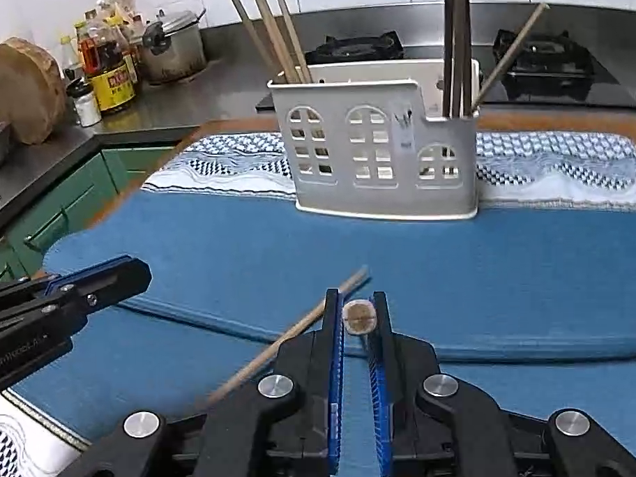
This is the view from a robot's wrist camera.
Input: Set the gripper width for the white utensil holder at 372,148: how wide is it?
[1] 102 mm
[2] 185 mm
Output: 2
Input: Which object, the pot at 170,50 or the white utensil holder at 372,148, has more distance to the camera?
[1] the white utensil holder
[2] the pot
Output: 2
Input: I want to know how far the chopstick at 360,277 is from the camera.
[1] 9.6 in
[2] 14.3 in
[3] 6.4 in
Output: 2
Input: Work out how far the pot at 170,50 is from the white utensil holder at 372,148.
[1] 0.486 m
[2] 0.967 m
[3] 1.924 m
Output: 2
